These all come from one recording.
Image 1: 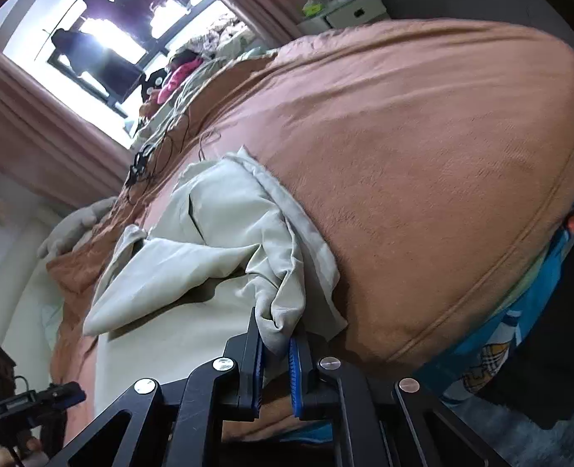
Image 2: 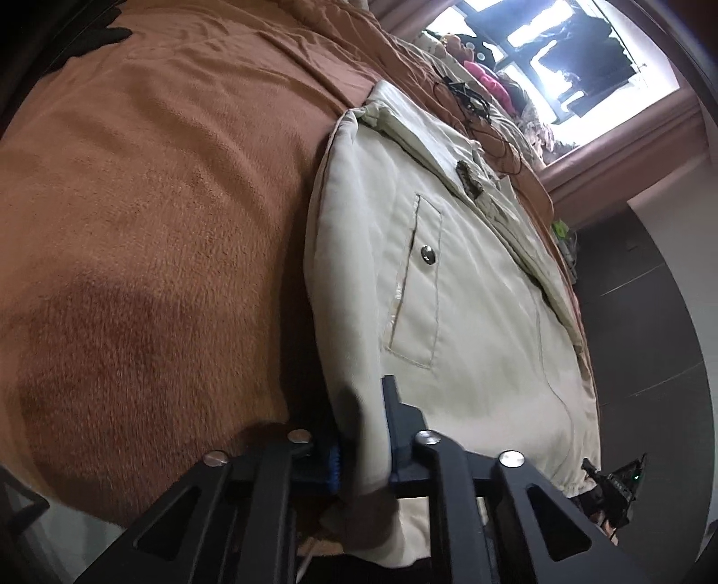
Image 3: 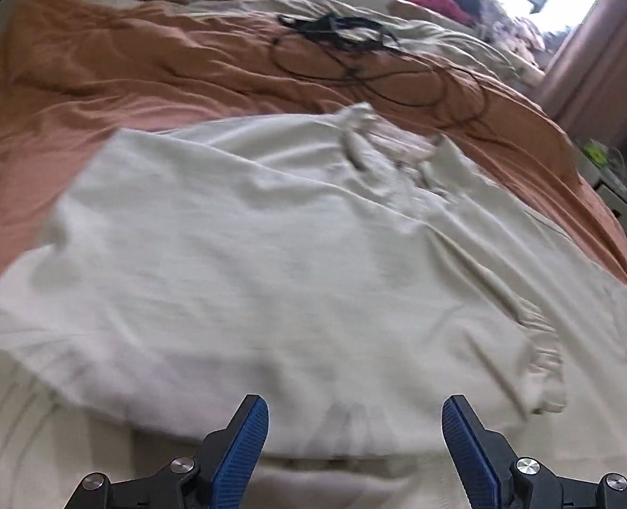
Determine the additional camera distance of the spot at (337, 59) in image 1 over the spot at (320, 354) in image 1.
The distance from the camera to the spot at (337, 59) in image 1 exceeds that to the spot at (320, 354) in image 1 by 27.5 cm.
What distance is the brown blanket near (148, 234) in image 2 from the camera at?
The brown blanket near (148, 234) in image 2 is at a depth of 8.3 cm.
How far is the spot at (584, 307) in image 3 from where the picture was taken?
The depth at the spot at (584, 307) in image 3 is 29.6 cm.
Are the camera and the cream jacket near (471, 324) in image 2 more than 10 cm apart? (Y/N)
Y
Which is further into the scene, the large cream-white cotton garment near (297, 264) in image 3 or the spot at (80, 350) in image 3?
Between the spot at (80, 350) in image 3 and the large cream-white cotton garment near (297, 264) in image 3, the one that lies farther from the camera is the large cream-white cotton garment near (297, 264) in image 3.
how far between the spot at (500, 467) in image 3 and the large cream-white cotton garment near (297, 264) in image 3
The distance of the spot at (500, 467) in image 3 from the large cream-white cotton garment near (297, 264) in image 3 is about 19.6 cm.
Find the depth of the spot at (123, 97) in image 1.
As far as I can tell, the spot at (123, 97) in image 1 is 154.8 cm from the camera.
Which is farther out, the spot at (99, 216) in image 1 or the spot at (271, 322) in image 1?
Depth comparison of the spot at (99, 216) in image 1 and the spot at (271, 322) in image 1: the farther is the spot at (99, 216) in image 1.
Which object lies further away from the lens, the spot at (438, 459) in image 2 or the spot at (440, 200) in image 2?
Of the spot at (438, 459) in image 2 and the spot at (440, 200) in image 2, the one sitting further away is the spot at (440, 200) in image 2.
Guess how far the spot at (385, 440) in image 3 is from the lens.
The spot at (385, 440) in image 3 lies at roughly 16.4 cm from the camera.
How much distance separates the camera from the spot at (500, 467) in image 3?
The depth at the spot at (500, 467) in image 3 is 6.2 cm.
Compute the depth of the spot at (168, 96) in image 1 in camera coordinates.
The spot at (168, 96) in image 1 sits 154.8 cm from the camera.
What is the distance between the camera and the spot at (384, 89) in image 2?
The estimated depth of the spot at (384, 89) in image 2 from the camera is 35.4 cm.
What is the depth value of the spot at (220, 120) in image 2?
The depth of the spot at (220, 120) in image 2 is 12.5 cm.
